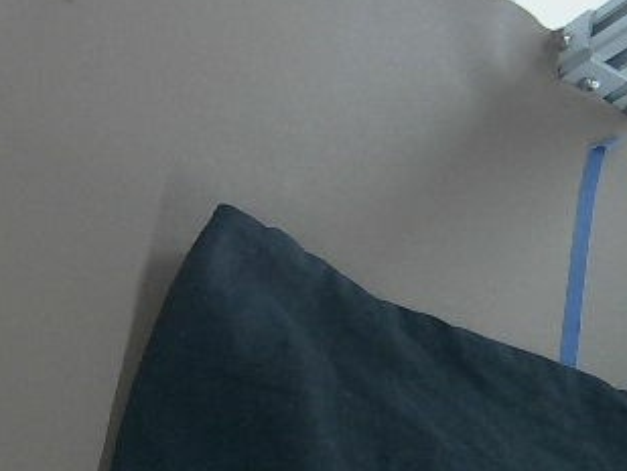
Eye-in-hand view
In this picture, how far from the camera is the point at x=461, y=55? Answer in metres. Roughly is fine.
Around 0.50 m.
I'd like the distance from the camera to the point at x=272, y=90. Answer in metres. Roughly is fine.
The camera is 0.43 m from the point at x=272, y=90.
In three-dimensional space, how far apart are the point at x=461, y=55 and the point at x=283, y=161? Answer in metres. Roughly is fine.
0.13 m
